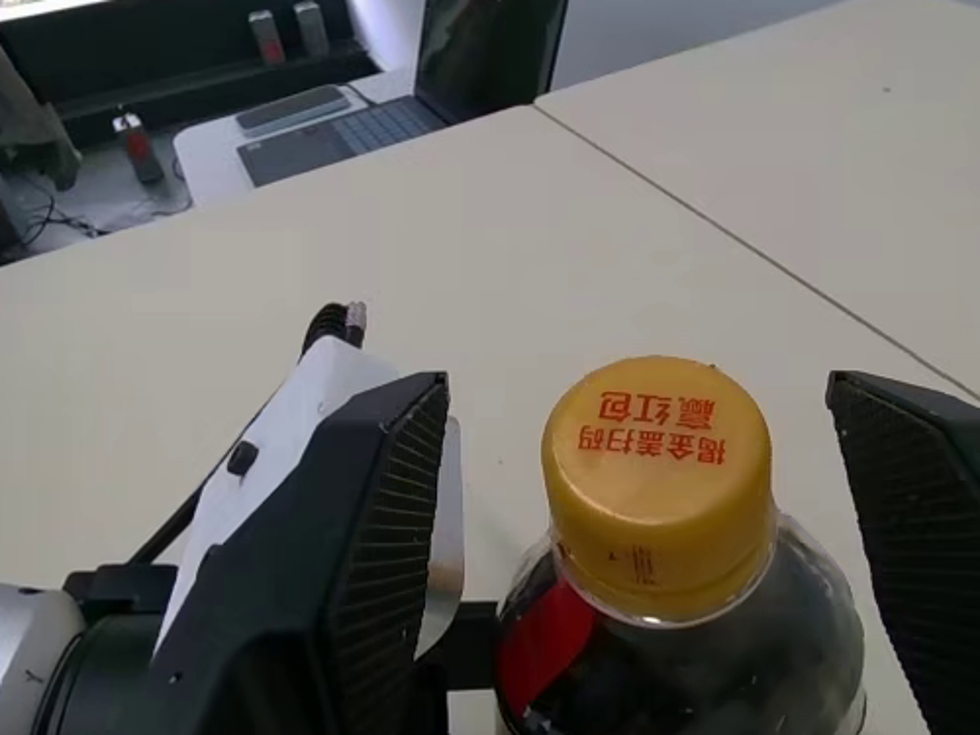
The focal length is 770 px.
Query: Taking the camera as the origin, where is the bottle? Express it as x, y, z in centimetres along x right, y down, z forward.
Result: (1.6, 4.4, 10.4)
